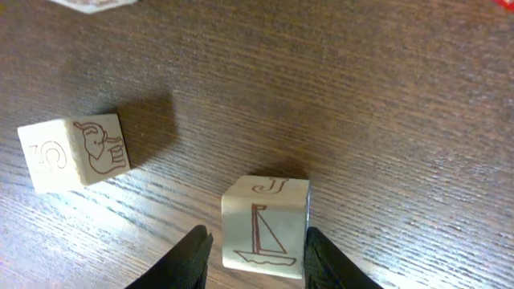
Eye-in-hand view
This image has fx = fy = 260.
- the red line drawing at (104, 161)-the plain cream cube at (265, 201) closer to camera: the plain cream cube
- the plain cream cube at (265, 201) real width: 3.0 cm
